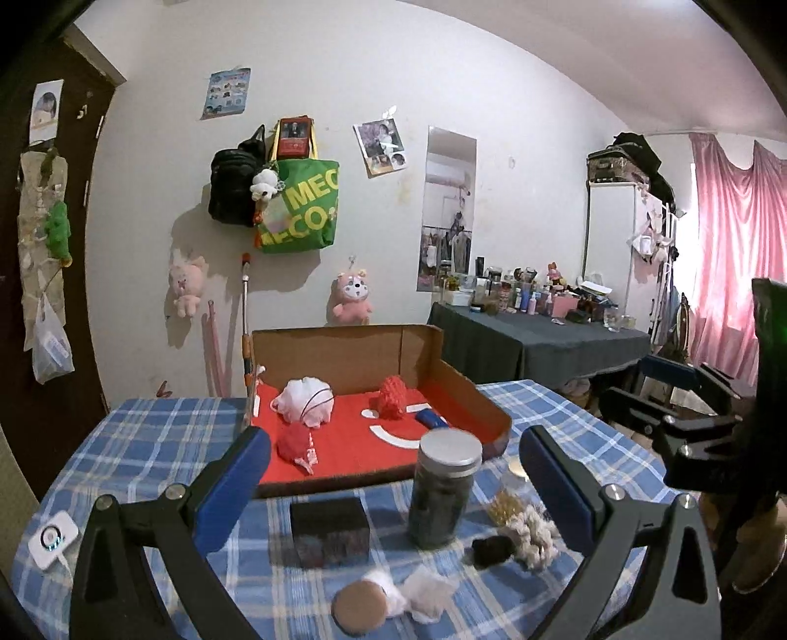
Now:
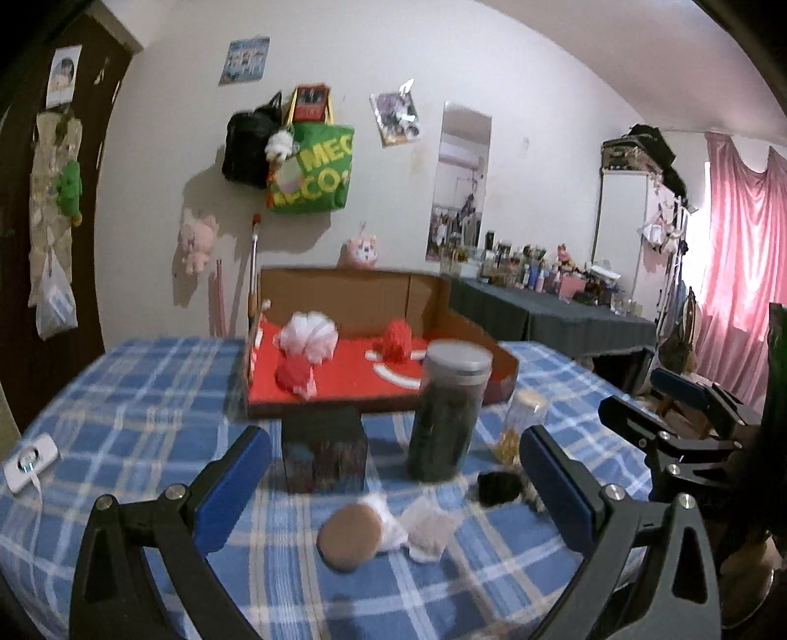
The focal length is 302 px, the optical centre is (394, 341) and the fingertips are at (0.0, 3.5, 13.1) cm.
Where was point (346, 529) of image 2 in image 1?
[356, 603]
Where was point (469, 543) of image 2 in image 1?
[465, 603]
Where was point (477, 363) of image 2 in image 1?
[468, 459]
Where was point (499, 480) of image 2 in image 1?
[492, 546]
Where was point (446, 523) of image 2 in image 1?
[444, 589]
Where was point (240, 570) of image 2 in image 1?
[268, 637]
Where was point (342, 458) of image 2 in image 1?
[347, 542]
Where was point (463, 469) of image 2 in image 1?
[459, 534]
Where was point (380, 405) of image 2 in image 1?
[380, 477]
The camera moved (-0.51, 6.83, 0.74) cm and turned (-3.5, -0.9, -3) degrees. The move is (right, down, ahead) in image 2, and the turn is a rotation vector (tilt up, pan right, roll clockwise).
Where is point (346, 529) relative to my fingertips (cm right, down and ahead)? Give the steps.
Same point in image 1: (356, 603)
Lens distortion: too large to triangulate
Depth by eye ≈ 17.9 cm
Right of the camera ≈ -3.3 cm
Down from the camera ≈ 13.1 cm
Offset = (right, down, depth) − fingertips = (-3.3, 13.1, 17.9) − (0.0, 3.5, 13.1) = (-3.3, 9.6, 4.8) cm
Between the fingers? no
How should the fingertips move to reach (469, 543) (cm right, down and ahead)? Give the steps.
Same point in image 1: (465, 603)
Lens distortion: too large to triangulate
Depth by eye ≈ 20.1 cm
Right of the camera ≈ 6.2 cm
Down from the camera ≈ 16.4 cm
Offset = (right, down, depth) − fingertips = (6.2, 16.4, 20.1) − (0.0, 3.5, 13.1) = (6.2, 12.9, 7.0) cm
Between the fingers? no
